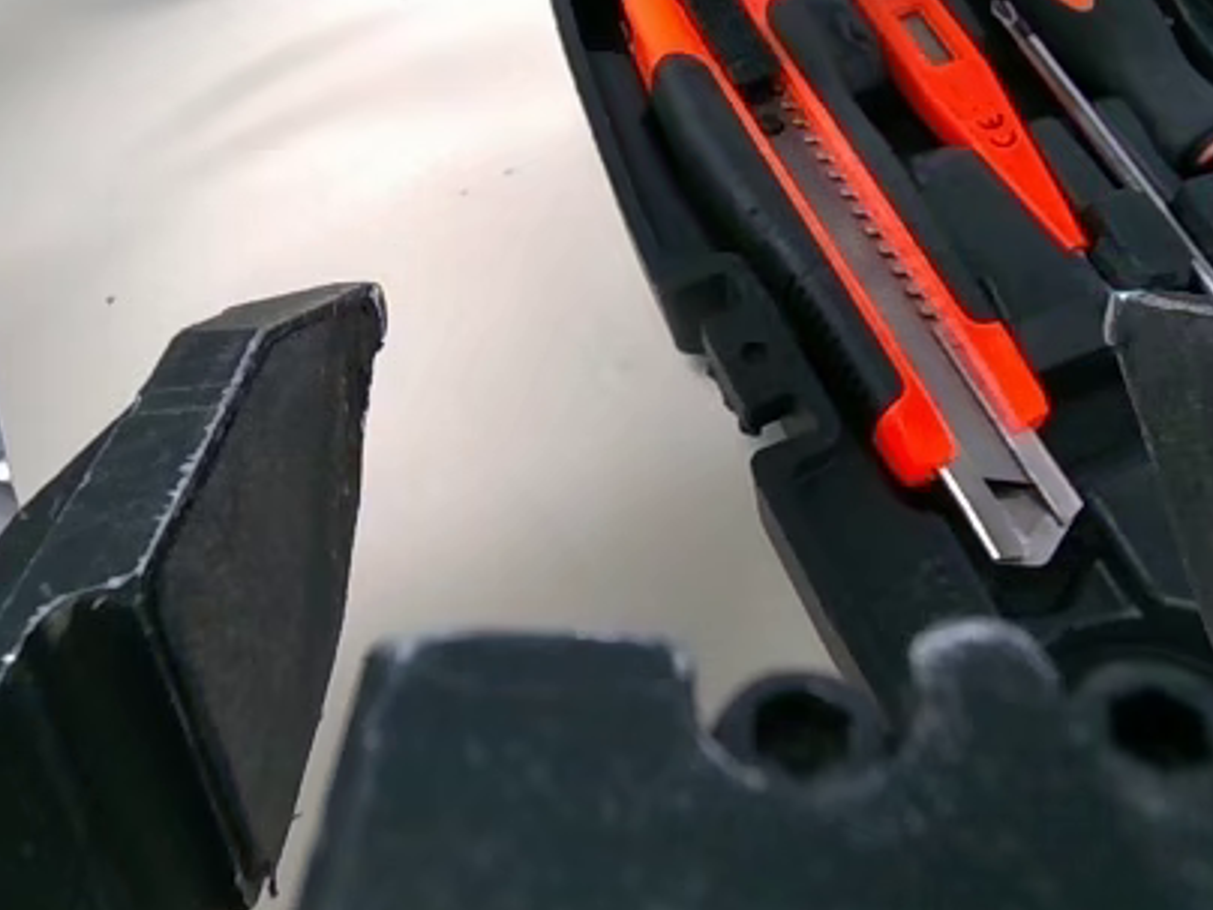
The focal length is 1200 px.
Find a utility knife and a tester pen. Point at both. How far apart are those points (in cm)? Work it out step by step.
Utility knife: pixel (818, 208), depth ≈ 22.4 cm
Tester pen: pixel (923, 73), depth ≈ 24.9 cm
Gap in the image plane ≈ 3.9 cm
Depth gap = 24.9 − 22.4 = 2.5 cm
Total distance = √(gap in the image plane² + depth gap²) = √(3.9² + 2.5²) = 4.6 cm
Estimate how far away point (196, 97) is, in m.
0.274
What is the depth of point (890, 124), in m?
0.253
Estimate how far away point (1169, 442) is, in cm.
9.4
